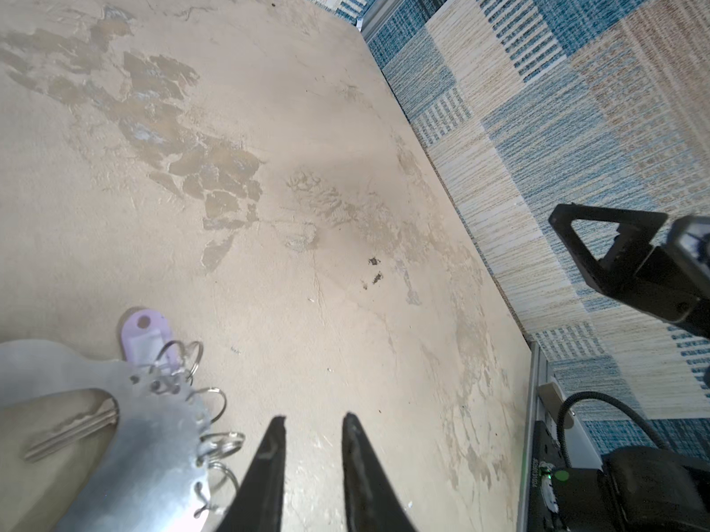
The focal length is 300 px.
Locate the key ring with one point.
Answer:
(154,437)

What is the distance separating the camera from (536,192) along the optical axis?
1.928ft

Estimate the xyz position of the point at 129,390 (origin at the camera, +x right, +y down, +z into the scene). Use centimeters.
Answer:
(-10.8, 5.6, 13.1)

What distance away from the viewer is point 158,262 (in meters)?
0.159

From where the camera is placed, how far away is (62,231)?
13.0 cm

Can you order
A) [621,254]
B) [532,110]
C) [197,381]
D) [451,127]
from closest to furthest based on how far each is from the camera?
[197,381]
[621,254]
[532,110]
[451,127]

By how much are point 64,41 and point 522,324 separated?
2.531 ft

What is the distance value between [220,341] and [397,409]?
17.1cm

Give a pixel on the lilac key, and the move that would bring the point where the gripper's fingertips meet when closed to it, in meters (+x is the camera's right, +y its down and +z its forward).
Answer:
(143, 335), offset (-0.097, -0.014, 0.046)

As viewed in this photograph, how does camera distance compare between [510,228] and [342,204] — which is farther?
[510,228]

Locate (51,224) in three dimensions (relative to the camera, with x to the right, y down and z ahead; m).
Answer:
(-0.149, -0.019, 0.127)

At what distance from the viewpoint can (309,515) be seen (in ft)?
0.586

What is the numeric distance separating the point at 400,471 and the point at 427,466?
40 mm

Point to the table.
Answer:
[320,185]

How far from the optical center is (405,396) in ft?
0.948

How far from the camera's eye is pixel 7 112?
127 millimetres

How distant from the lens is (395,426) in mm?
263

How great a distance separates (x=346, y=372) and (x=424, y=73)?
23.61 inches

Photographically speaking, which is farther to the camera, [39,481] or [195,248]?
[195,248]

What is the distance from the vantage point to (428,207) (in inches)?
20.10
